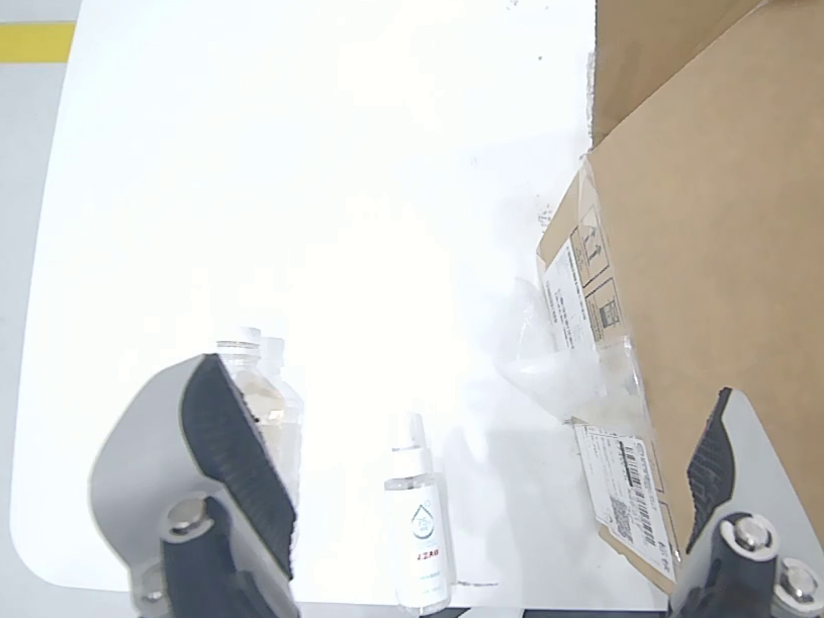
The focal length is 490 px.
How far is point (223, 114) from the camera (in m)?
0.383
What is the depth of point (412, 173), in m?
0.391
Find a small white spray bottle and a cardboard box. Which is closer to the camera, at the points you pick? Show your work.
Small white spray bottle: at (416, 511), depth ≈ 33.6 cm
Cardboard box: at (748, 192), depth ≈ 17.7 cm
Comparison: 17.7 < 33.6
Answer: cardboard box
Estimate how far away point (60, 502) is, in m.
0.356
